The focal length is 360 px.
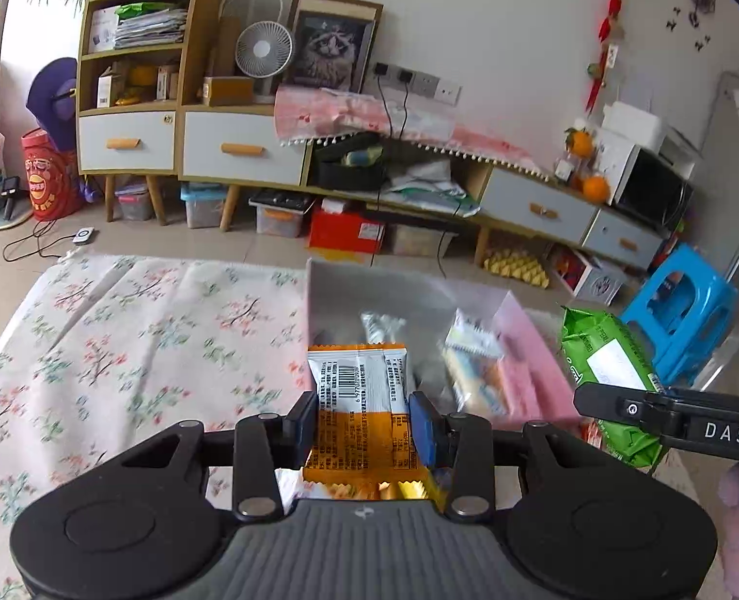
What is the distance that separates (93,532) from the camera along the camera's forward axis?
0.125 feet

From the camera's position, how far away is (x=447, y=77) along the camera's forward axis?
1068 mm

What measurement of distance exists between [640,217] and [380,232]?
103.8cm

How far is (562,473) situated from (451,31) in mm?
1340

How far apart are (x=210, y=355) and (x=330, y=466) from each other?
208 mm

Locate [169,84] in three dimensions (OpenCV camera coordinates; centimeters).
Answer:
(-61.4, -68.3, 84.7)

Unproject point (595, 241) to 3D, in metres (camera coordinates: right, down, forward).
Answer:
(0.870, -0.234, 1.185)

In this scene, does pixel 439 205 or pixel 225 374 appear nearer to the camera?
pixel 225 374

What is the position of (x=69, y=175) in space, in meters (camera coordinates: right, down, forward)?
(-1.057, -0.463, 0.891)

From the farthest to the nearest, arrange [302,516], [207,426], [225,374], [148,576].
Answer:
[225,374]
[207,426]
[302,516]
[148,576]

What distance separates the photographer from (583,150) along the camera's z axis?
1059mm

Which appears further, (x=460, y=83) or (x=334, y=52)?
(x=460, y=83)

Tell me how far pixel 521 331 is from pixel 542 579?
1.274 feet

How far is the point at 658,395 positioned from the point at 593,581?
12.6 centimetres

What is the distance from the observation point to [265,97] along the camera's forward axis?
0.918 metres

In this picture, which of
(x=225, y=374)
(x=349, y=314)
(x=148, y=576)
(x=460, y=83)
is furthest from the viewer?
(x=460, y=83)

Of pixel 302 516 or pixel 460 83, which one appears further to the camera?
pixel 460 83

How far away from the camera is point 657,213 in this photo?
3.539 ft

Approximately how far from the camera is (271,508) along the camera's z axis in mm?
57

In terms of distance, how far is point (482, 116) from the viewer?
3.805 ft

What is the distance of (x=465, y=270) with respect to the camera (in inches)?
47.73

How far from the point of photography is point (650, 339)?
1053 mm

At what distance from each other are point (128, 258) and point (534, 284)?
1.292 meters
